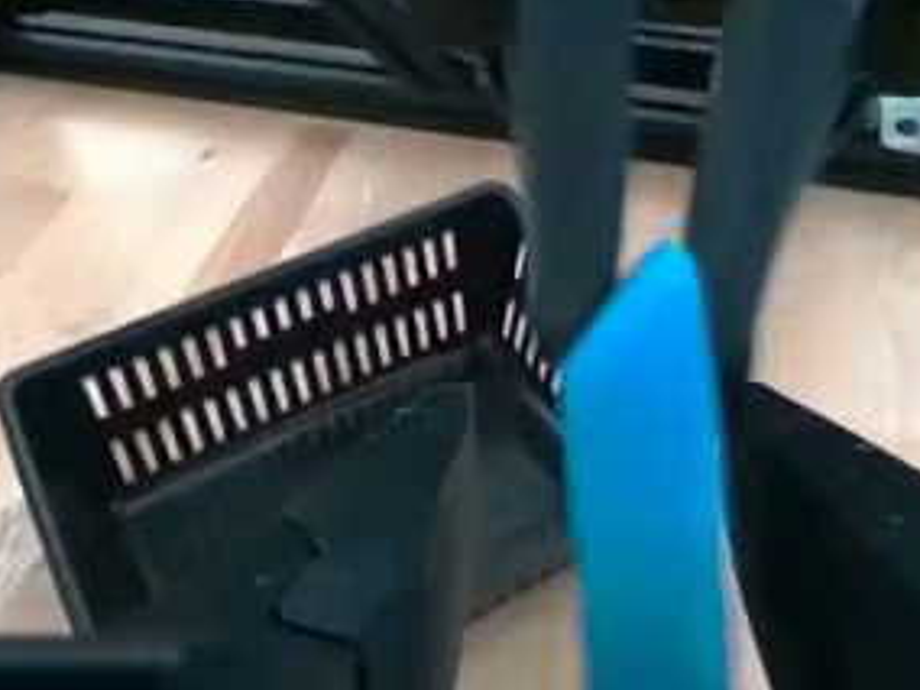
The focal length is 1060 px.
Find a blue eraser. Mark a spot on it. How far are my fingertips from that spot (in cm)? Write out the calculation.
Where the fingertips would meet: at (598, 426), depth ≈ 10.9 cm
Blue eraser: at (636, 370), depth ≈ 8.3 cm
Ahead = object depth - fingertip depth = 8.3 - 10.9 = -2.6 cm
Right of the fingertips ≈ 0.1 cm
Down from the fingertips ≈ -0.9 cm
Distance = √(ahead² + right² + down²) = √((-2.6)² + 0.1² + (-0.9)²) = 2.8 cm
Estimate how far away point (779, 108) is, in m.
0.097
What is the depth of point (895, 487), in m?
0.080
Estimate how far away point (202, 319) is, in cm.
28.7
